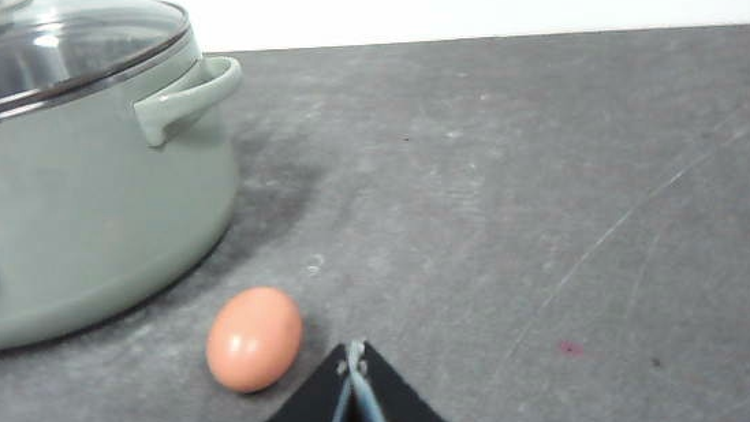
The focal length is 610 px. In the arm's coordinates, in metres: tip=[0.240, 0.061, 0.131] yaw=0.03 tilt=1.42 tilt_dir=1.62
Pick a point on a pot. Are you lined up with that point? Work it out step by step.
Pot: at (58, 201)
Where the gripper would land if lowered vertically: below the image
Offset right in the image: about -0.145 m
Offset up in the image: about 0.165 m
Image right, in the arm's axes = (cos(yaw), sin(yaw)) = (cos(0.03), sin(0.03)) = (1.000, 0.030)
Image up, in the arm's axes = (-sin(yaw), cos(yaw)) = (-0.030, 1.000)
Move = offset right * image right + offset up * image up = -0.145 * (1.000, 0.030) + 0.165 * (-0.030, 1.000) = (-0.150, 0.161) m
Goal = tip + move = (0.240, 0.061) + (-0.150, 0.161) = (0.090, 0.222) m
Distance to move = sqrt((-0.150)^2 + 0.161^2) = 0.220 m
Lined up (within 0.02 m)? 0.220 >= 0.02, so no
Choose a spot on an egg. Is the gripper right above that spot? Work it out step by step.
Egg: at (254, 339)
Where the gripper would land if lowered vertically: below the image
Offset right in the image: about -0.053 m
Offset up in the image: about 0.121 m
Image right, in the arm's axes = (cos(yaw), sin(yaw)) = (cos(0.03), sin(0.03)) = (1.000, 0.030)
Image up, in the arm's axes = (-sin(yaw), cos(yaw)) = (-0.030, 1.000)
Move = offset right * image right + offset up * image up = -0.053 * (1.000, 0.030) + 0.121 * (-0.030, 1.000) = (-0.057, 0.119) m
Goal = tip + move = (0.240, 0.061) + (-0.057, 0.119) = (0.183, 0.180) m
Distance to move = sqrt((-0.057)^2 + 0.119^2) = 0.132 m
Lined up (within 0.02 m)? 0.132 >= 0.02, so no
